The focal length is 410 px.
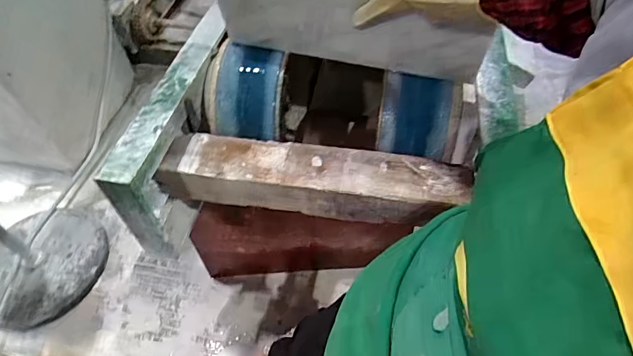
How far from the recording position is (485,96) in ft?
2.295

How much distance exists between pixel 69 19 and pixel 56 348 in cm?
112.4

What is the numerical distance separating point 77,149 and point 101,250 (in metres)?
0.423

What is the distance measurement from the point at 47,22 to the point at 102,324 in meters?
1.067

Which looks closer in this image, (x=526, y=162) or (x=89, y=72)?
(x=526, y=162)

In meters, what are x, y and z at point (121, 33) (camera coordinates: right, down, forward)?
(-0.784, -0.582, 1.643)

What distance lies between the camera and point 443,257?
371mm

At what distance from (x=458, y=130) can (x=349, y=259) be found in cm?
64.2

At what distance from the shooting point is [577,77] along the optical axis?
26.6 cm

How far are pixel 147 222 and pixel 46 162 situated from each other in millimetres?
1144

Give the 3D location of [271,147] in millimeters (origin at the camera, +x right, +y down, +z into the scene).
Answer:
(-82, -56, 748)

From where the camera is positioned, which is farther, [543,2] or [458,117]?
[458,117]

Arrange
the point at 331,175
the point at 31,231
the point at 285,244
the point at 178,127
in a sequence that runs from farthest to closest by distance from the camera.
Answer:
the point at 31,231, the point at 285,244, the point at 178,127, the point at 331,175

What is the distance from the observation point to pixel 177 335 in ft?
3.897

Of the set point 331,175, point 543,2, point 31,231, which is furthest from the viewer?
point 31,231

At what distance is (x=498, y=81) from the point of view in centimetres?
70.8

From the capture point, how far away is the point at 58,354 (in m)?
1.153

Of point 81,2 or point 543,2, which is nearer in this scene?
point 543,2

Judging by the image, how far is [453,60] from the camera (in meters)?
0.661

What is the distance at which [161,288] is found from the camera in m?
1.275

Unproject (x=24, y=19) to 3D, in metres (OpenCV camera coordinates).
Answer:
(-1.001, -0.545, 1.404)

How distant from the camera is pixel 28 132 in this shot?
4.615 feet

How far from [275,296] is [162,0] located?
1.987m
